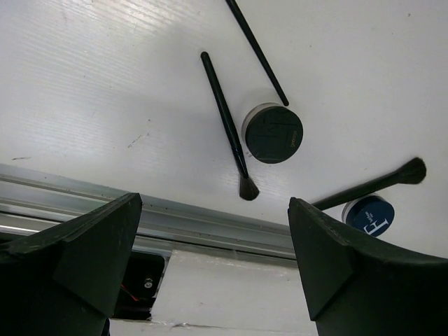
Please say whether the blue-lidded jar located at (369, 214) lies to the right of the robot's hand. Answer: Yep.
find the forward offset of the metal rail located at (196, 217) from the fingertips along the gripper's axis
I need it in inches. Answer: 4.1
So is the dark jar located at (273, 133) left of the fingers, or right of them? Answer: right
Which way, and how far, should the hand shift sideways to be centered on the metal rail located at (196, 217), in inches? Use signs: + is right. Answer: -1.3
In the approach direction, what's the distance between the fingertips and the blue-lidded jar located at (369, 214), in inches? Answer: 4.2
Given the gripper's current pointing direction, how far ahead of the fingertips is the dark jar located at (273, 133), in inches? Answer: 5.2
